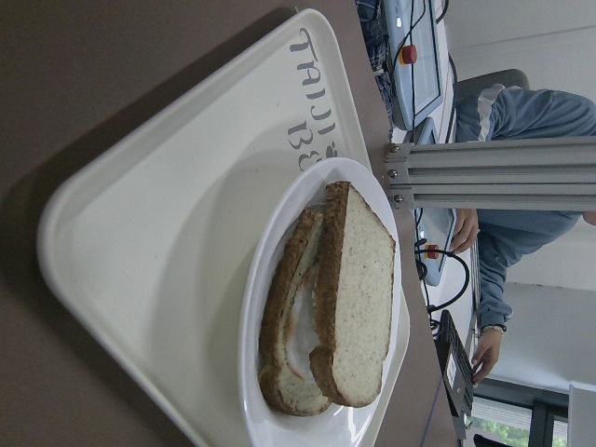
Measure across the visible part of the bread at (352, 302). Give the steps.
Actual size ~ 13.5 cm
Edges: (345, 405), (361, 197)
Size in the image = sqrt((361 - 345)**2 + (405 - 197)**2) = 209 px
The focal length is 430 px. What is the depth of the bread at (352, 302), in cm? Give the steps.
Distance from the camera = focal length * actual size / size in the image = 430 * 13.5 / 209 = 27.8 cm
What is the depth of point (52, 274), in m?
0.162
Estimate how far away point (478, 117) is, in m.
1.114
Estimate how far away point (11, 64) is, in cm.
15.6
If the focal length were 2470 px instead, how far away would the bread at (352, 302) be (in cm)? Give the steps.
Distance from the camera = focal length * actual size / size in the image = 2470 * 13.5 / 209 = 159.5 cm
